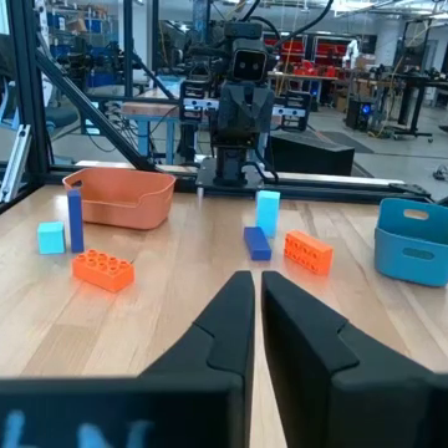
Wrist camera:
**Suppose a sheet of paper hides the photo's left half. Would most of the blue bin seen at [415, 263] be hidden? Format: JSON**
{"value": "no"}

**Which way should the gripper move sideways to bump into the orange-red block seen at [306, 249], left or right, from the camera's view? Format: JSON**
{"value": "right"}

